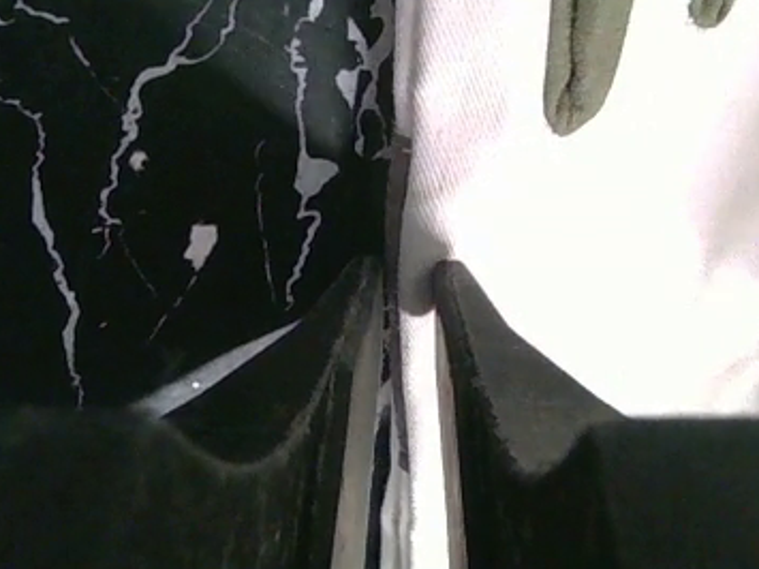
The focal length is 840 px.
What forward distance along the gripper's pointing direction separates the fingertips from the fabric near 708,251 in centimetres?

3.0

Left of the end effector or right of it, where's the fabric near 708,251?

right

